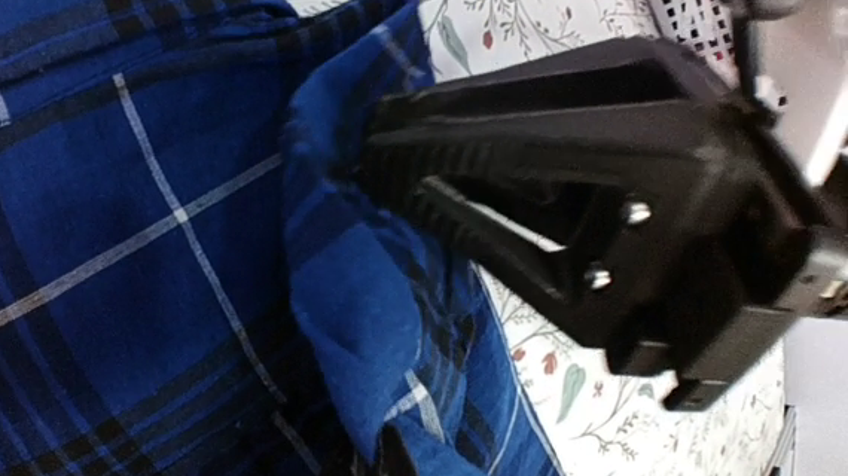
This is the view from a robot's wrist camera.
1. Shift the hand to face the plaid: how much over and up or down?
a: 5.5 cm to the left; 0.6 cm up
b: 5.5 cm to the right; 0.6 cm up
a: 5.5 cm to the left; 0.6 cm up
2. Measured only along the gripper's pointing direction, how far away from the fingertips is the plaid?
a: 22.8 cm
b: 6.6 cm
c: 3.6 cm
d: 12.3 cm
c: 3.6 cm
